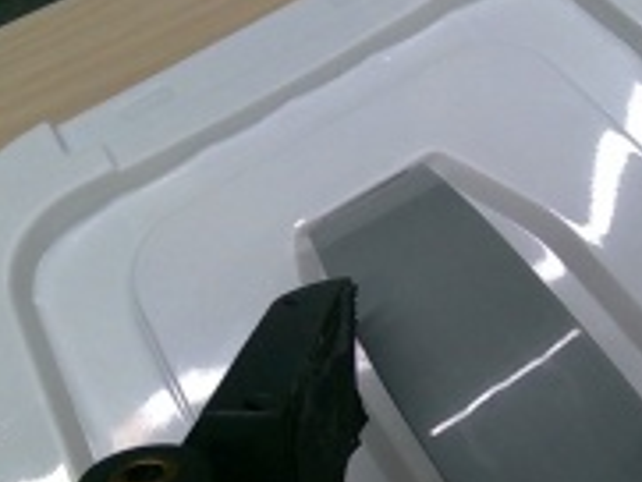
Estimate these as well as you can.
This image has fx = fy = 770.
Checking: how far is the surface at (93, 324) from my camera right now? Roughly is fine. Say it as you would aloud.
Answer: Thirty-one centimetres
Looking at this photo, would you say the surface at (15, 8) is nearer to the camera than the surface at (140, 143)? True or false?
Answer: False
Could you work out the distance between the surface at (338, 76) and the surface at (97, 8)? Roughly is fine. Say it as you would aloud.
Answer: Fourteen centimetres
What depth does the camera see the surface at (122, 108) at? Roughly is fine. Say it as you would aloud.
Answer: Thirty-four centimetres
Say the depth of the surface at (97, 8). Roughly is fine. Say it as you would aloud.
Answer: Forty centimetres
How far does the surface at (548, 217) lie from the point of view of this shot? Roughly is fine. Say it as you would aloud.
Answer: Twenty-eight centimetres
